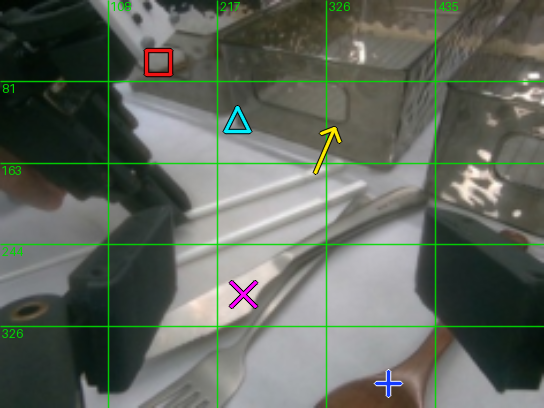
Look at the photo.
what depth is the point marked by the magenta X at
20.5 centimetres

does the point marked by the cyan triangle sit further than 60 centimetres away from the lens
No

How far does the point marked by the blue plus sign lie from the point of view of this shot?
15.3 centimetres

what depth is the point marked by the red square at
35.9 centimetres

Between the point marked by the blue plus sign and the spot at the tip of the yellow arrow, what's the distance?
17.5 centimetres

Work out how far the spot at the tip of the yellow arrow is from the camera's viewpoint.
27.1 centimetres

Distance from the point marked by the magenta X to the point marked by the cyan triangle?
18.1 centimetres

